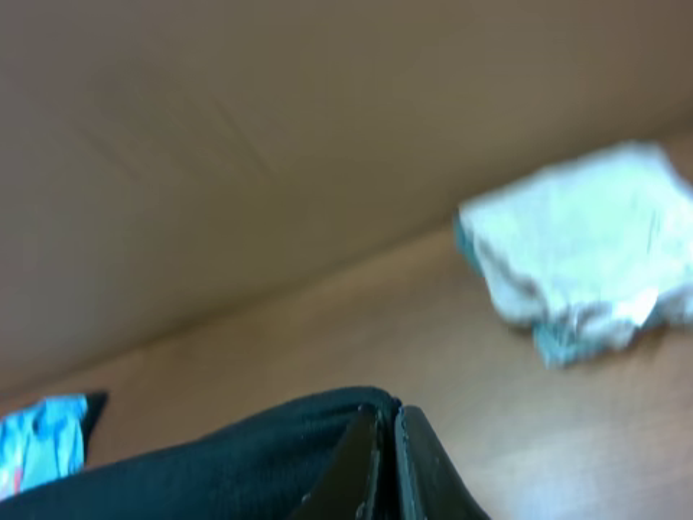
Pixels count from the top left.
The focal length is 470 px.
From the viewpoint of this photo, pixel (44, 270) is 71.6 centimetres away.
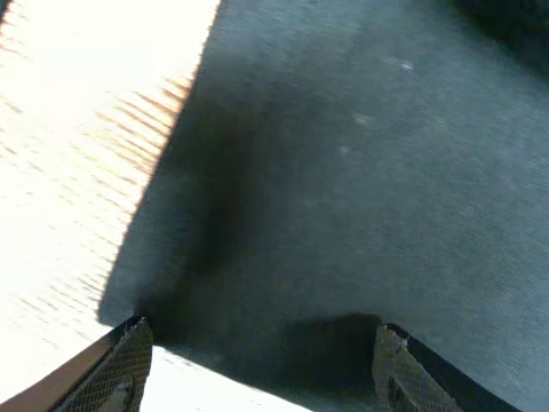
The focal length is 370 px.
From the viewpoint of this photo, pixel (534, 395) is 10.4 centimetres away.
